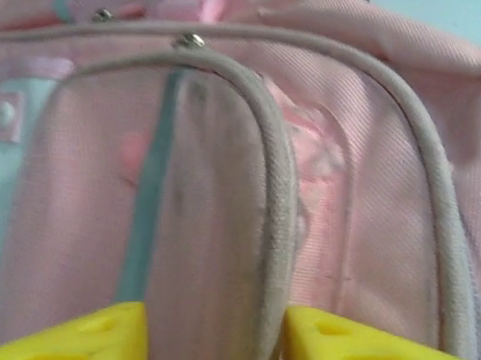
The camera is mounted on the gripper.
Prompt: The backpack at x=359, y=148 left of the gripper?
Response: No.

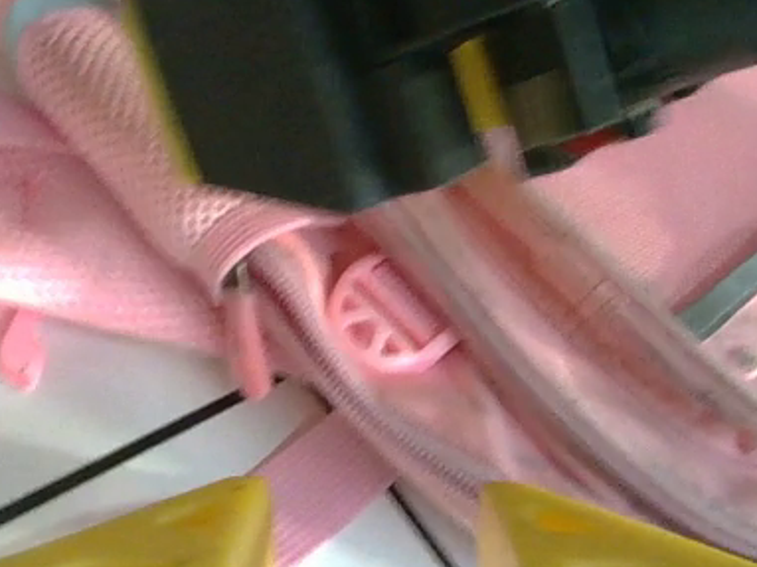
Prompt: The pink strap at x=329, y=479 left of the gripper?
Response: Yes.

